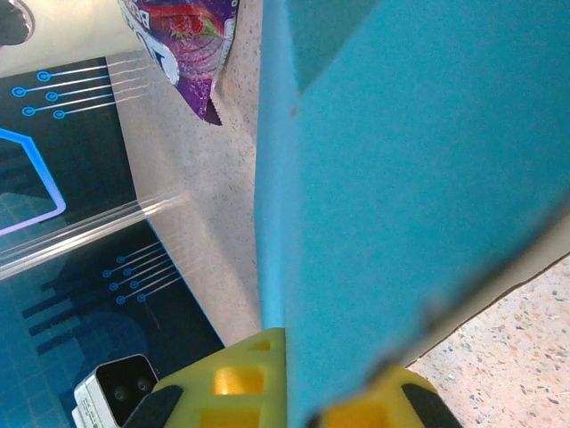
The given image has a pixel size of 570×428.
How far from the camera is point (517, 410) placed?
0.17 metres

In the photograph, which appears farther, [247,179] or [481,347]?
[247,179]

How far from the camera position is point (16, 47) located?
27.3cm

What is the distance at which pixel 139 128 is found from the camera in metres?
0.54

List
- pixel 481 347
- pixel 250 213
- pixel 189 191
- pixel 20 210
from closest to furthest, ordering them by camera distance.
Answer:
pixel 481 347, pixel 250 213, pixel 189 191, pixel 20 210

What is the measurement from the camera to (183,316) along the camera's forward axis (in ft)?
2.56

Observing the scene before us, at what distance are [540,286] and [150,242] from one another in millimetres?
843

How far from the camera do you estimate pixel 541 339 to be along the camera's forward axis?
0.472ft

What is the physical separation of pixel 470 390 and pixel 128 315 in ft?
2.38

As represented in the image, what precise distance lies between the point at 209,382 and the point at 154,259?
32.68 inches

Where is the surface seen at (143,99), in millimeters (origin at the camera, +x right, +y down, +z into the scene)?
(-185, -154, 451)

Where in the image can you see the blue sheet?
[419, 160]

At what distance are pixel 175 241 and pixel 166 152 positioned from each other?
240 mm

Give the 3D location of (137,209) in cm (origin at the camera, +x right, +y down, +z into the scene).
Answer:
(-36.8, -1.9, 86.1)

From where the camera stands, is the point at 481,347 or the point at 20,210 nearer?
the point at 481,347

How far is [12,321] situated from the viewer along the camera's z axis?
69.8 centimetres

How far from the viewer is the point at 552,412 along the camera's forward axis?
0.15m

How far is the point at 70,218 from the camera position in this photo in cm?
78.5
